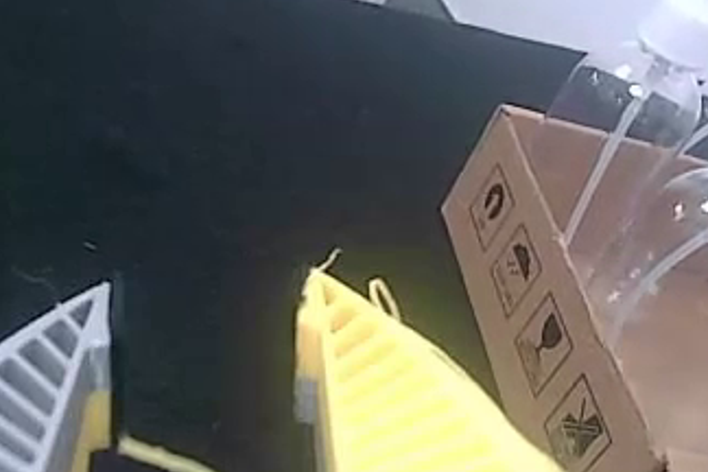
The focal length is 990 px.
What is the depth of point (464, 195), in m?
0.374
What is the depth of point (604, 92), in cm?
31.6
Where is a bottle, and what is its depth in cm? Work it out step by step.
Location: (636, 99)
Edges: (596, 53), (697, 127)
Size in pixels = √((697 - 596)² + (127 - 53)²) = 125 px
Real size ≈ 3.7 cm
Distance from the camera = focal length × real size / size in pixels = 990 × 3.7 / 125 = 29.3 cm
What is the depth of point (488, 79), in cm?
48.2
